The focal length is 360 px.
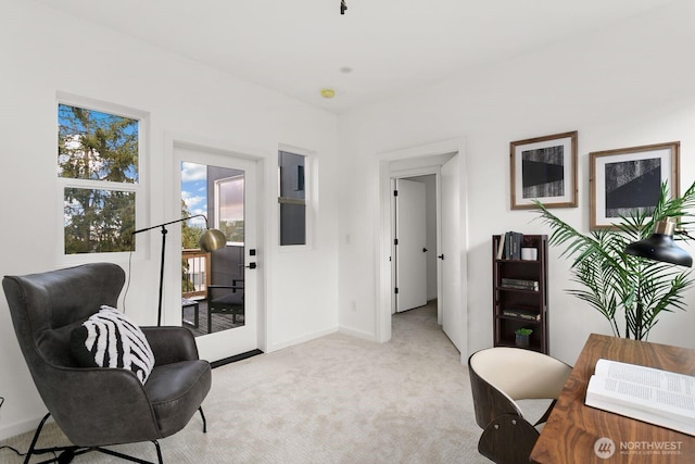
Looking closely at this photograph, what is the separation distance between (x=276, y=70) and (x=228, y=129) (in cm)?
70

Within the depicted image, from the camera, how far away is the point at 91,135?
265 centimetres

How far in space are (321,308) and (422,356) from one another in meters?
1.29

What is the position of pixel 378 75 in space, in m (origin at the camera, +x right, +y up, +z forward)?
(0.29, 1.48, 3.38)

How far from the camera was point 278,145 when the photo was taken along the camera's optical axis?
3.77 meters

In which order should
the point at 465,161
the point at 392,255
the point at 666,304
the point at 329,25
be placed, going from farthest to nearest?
the point at 392,255 → the point at 465,161 → the point at 329,25 → the point at 666,304

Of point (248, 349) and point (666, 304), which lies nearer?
point (666, 304)

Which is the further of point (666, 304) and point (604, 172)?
point (604, 172)

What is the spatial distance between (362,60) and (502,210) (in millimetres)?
1774

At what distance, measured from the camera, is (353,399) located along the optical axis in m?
2.60

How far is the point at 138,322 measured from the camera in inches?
108

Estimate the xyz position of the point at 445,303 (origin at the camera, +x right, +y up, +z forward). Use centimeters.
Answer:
(115, -84, 421)

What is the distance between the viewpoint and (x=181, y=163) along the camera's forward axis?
10.3 ft

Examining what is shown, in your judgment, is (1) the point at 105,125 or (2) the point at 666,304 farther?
(1) the point at 105,125

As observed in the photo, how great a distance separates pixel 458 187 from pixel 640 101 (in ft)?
4.63

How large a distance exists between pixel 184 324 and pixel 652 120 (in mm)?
3949

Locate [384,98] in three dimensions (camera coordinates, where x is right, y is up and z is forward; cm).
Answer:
(41, 146, 391)

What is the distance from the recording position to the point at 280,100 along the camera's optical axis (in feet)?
12.4

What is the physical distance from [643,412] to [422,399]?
178 cm

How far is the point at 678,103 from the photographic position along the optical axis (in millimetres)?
2367

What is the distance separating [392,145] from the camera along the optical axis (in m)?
3.88

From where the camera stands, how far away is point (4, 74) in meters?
2.18

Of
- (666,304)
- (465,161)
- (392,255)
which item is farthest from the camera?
(392,255)
